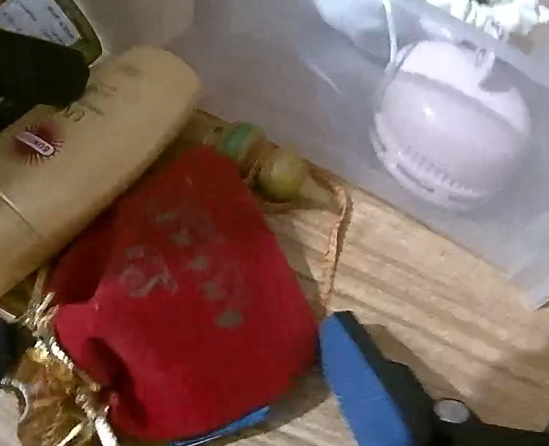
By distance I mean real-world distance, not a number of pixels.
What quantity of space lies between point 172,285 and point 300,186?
0.062 metres

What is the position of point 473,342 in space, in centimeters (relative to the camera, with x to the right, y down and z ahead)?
(6.8, 3.9, 13.7)

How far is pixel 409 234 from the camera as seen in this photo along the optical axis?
0.156m

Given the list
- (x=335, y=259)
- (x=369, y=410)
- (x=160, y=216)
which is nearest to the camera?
(x=369, y=410)

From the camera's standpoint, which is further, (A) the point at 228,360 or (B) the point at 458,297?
(B) the point at 458,297

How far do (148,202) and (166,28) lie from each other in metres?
0.065

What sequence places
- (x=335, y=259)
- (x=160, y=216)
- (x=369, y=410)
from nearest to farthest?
1. (x=369, y=410)
2. (x=160, y=216)
3. (x=335, y=259)

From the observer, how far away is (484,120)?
114 mm

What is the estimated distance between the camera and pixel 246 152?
0.145 metres

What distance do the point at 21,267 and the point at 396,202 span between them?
0.122m

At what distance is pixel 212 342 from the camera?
103 mm

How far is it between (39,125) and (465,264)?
0.483ft

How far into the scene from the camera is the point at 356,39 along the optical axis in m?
0.114

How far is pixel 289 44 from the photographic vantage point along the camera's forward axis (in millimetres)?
127

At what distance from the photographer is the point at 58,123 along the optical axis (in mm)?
114

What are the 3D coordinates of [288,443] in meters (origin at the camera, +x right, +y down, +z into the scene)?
(0.006, 0.058, 0.110)

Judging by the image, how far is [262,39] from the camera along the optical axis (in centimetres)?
12.9

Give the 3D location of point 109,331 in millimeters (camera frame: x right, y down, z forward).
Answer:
(-37, 25, 97)

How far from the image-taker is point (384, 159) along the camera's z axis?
0.145 metres

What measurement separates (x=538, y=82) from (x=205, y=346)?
104 millimetres

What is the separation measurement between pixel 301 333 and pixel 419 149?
6.6 cm

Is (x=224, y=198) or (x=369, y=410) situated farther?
(x=224, y=198)

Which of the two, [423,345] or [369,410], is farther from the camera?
[423,345]
